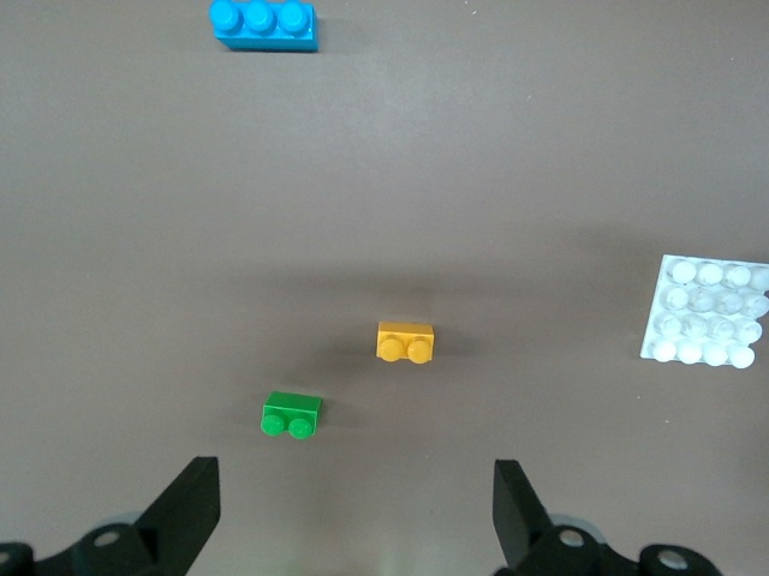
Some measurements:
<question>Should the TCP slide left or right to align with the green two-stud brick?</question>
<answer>left</answer>
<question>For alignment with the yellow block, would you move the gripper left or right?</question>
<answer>right</answer>
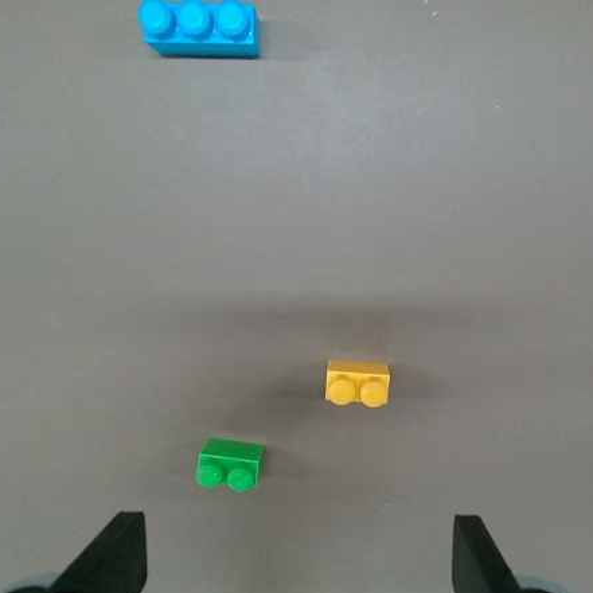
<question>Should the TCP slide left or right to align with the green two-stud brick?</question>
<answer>left</answer>
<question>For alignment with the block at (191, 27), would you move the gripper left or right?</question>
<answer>left</answer>
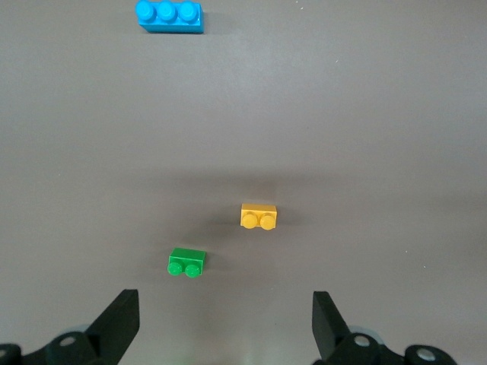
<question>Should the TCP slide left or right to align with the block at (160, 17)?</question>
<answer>left</answer>
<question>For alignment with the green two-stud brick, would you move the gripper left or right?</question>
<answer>left</answer>
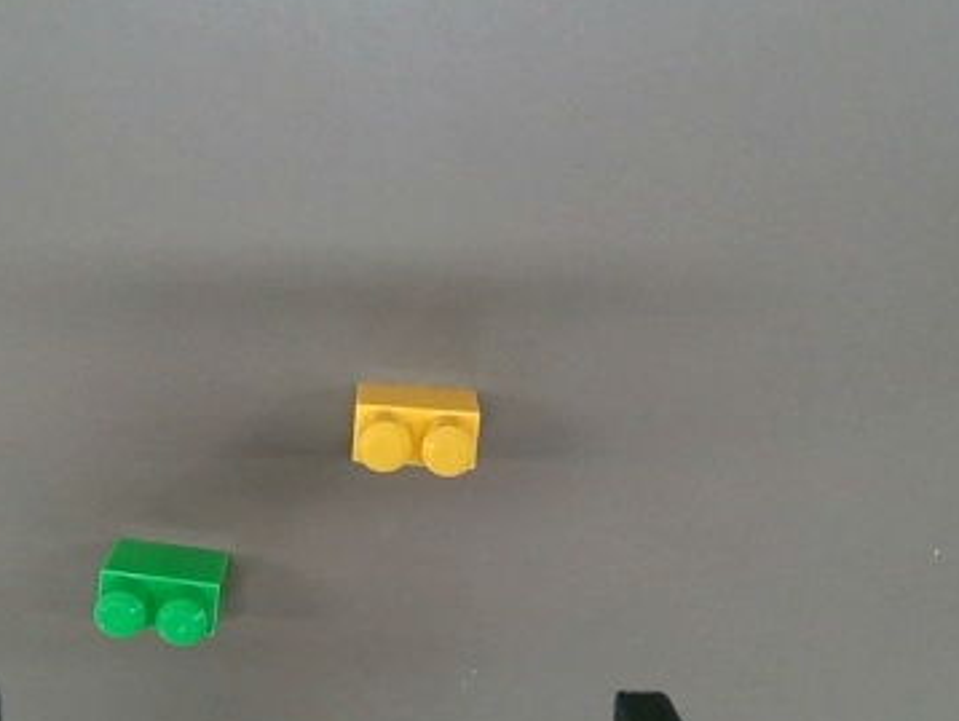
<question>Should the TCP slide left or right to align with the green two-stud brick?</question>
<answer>left</answer>
